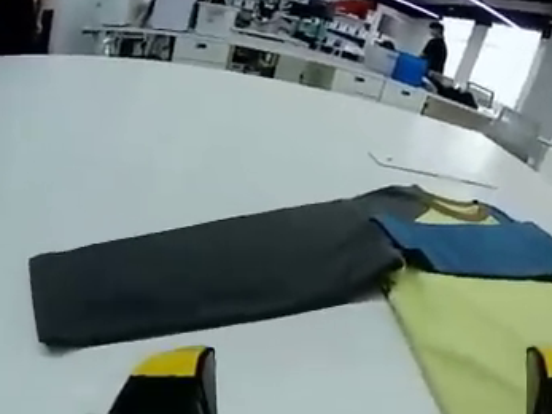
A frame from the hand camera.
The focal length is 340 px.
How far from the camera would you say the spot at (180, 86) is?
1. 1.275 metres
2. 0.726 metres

2.

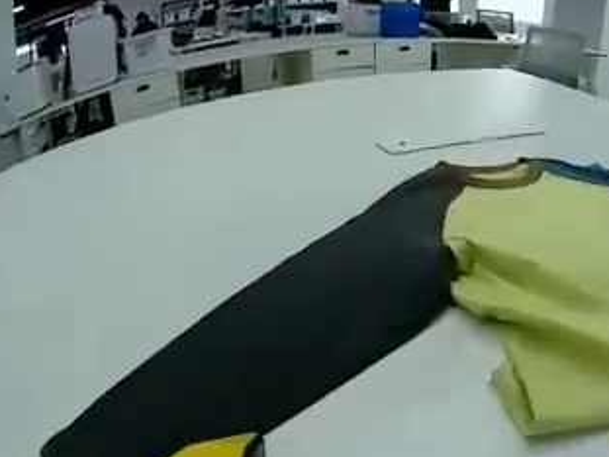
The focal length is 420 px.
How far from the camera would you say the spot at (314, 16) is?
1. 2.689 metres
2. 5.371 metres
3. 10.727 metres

2.

